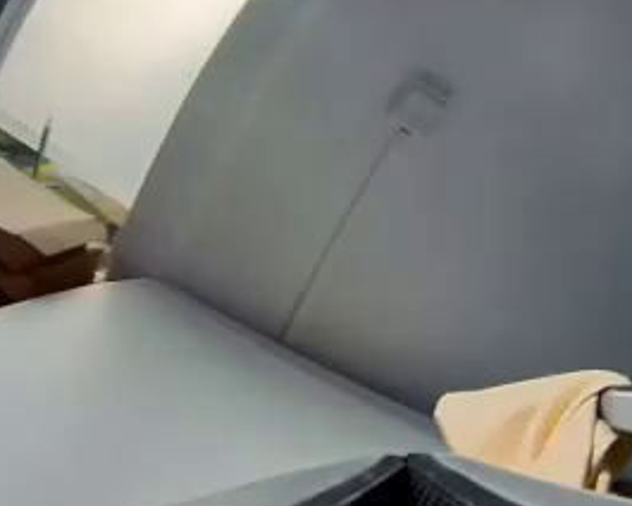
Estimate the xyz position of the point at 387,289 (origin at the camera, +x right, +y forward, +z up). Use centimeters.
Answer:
(13.6, 68.1, -7.1)

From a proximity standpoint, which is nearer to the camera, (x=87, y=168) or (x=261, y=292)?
(x=261, y=292)

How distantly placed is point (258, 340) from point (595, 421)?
0.544m

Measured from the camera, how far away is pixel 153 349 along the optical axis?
18.02 inches

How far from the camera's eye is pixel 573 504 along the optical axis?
0.055m

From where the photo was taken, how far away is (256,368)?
21.09 inches

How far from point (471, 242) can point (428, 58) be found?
0.371 m

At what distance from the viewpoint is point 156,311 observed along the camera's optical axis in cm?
55.7

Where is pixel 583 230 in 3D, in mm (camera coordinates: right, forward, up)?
(580, 649, 60)

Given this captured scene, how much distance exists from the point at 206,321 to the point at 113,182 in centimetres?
60.1

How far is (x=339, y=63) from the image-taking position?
634mm

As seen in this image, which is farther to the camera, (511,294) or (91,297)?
(511,294)

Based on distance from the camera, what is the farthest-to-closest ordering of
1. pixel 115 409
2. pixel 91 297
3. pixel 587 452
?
1. pixel 91 297
2. pixel 115 409
3. pixel 587 452

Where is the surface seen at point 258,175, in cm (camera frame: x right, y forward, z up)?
(-10.5, 66.4, 14.0)

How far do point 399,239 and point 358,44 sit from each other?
1.243ft

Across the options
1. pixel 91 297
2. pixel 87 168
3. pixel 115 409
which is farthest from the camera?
pixel 87 168

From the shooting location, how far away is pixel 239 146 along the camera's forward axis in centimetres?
65.7

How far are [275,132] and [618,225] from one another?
2.558 ft

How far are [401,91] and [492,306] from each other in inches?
18.49

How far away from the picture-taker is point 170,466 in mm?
286

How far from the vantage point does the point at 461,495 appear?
7.1 cm

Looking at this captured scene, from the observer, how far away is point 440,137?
0.644 meters

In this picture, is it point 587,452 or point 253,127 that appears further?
point 253,127
